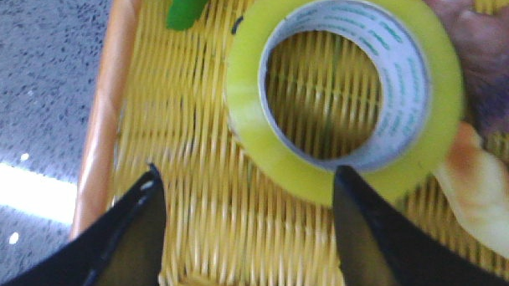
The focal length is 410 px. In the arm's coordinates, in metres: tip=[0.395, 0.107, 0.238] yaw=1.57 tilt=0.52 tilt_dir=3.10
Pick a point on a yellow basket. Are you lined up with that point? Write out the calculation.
Yellow basket: at (242, 237)
Where the gripper would land: (240, 176)
Error right in the picture: about 0.000 m
Error up in the picture: about -0.032 m
Picture right, in the arm's axes = (cos(yaw), sin(yaw)) = (cos(1.57), sin(1.57)) = (0.001, 1.000)
Picture up, in the arm's axes = (-sin(yaw), cos(yaw)) = (-1.000, 0.001)
Move = error right * picture right + error up * picture up = 0.000 * (0.001, 1.000) + (-0.032) * (-1.000, 0.001) = (0.032, 0.000) m
Goal = tip + move = (0.395, 0.107) + (0.032, 0.000) = (0.427, 0.107) m
Distance to move = sqrt(0.032^2 + 0.000^2) = 0.032 m
Lined up (within 0.02 m)? 0.032 >= 0.02, so no
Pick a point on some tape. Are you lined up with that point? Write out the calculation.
Tape: at (359, 5)
Where the gripper would land: (240, 176)
Error right in the picture: about 0.057 m
Error up in the picture: about 0.080 m
Picture right, in the arm's axes = (cos(yaw), sin(yaw)) = (cos(1.57), sin(1.57)) = (0.001, 1.000)
Picture up, in the arm's axes = (-sin(yaw), cos(yaw)) = (-1.000, 0.001)
Move = error right * picture right + error up * picture up = 0.057 * (0.001, 1.000) + 0.080 * (-1.000, 0.001) = (-0.080, 0.057) m
Goal = tip + move = (0.395, 0.107) + (-0.080, 0.057) = (0.315, 0.164) m
Distance to move = sqrt((-0.080)^2 + 0.057^2) = 0.098 m
Lined up (within 0.02 m)? 0.098 >= 0.02, so no
